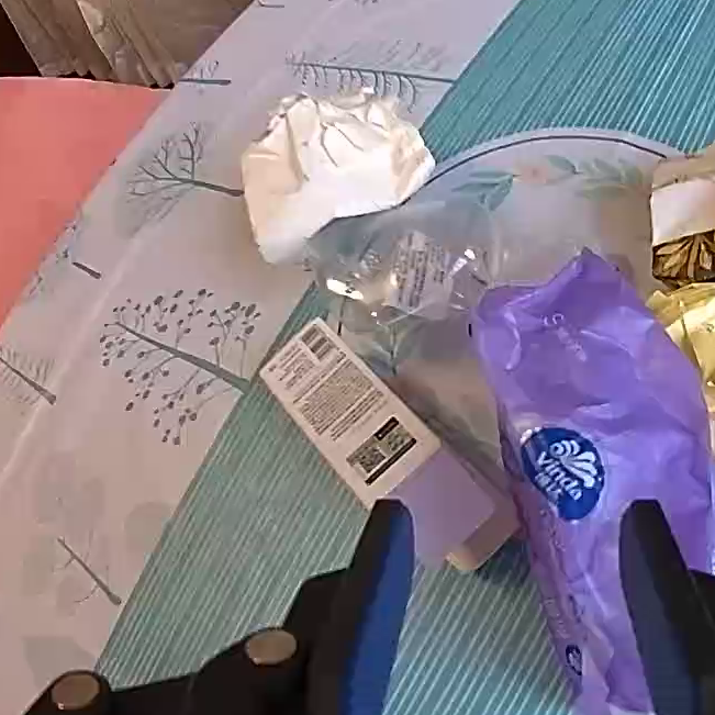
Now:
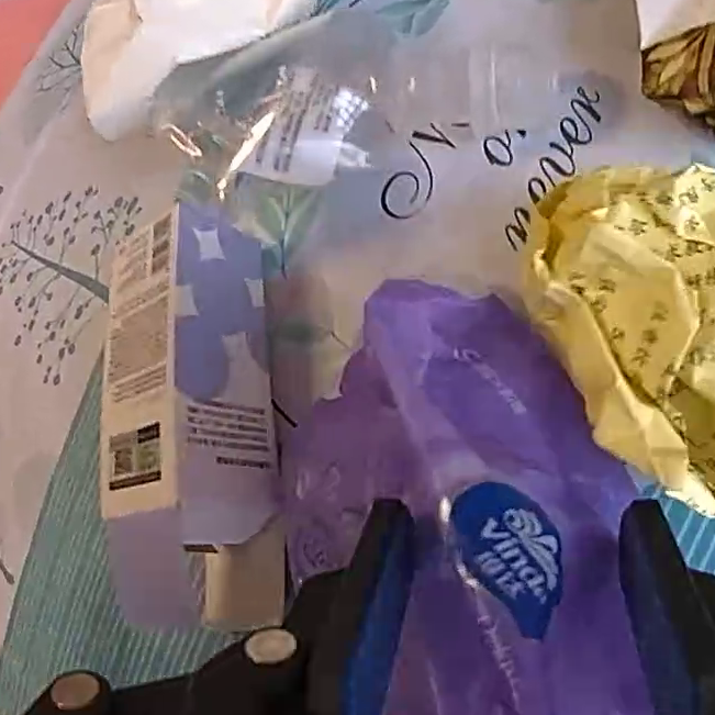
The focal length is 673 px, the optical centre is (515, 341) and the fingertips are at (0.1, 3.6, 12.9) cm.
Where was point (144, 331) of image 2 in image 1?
[310, 407]
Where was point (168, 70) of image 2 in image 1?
[326, 221]
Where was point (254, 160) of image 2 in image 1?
[396, 298]
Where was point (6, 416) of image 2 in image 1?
[115, 468]
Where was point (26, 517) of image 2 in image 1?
[138, 552]
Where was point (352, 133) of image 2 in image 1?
[456, 285]
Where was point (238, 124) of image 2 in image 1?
[374, 268]
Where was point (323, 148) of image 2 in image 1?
[440, 294]
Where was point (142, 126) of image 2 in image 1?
[297, 258]
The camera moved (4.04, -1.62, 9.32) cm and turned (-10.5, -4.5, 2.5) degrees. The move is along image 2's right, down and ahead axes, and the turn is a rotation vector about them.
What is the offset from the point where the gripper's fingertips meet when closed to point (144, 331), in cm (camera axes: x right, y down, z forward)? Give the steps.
In image 1: (310, 407)
Lens distortion: too large to triangulate
Estimated depth: about 16.0 cm
Right of the camera: about -9.9 cm
Down from the camera: about -0.3 cm
Offset = (right, down, depth) - fingertips = (-9.9, -0.3, 16.0) - (0.1, 3.6, 12.9) = (-10.0, -3.9, 3.1) cm
Between the fingers? no
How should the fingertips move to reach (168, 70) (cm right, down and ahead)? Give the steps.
In image 1: (326, 221)
Lens distortion: too large to triangulate
Estimated depth: about 16.5 cm
Right of the camera: about -10.1 cm
Down from the camera: about -7.9 cm
Offset = (right, down, depth) - fingertips = (-10.1, -7.9, 16.5) - (0.1, 3.6, 12.9) = (-10.2, -11.5, 3.6) cm
Between the fingers? no
